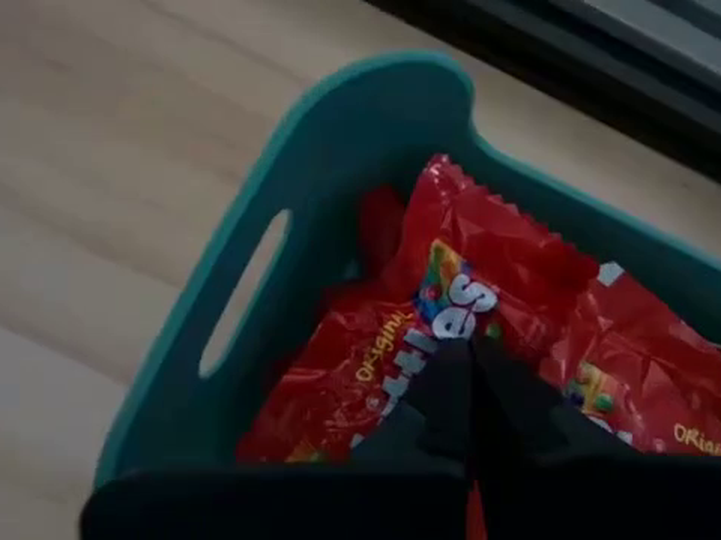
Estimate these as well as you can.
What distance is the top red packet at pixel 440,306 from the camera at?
~99 mm
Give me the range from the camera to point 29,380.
~128 mm
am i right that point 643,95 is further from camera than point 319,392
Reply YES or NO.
YES
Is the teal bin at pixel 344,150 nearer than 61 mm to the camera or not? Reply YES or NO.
NO
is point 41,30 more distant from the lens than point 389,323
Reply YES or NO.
YES
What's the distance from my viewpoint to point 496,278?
~101 mm
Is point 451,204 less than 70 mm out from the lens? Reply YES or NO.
NO
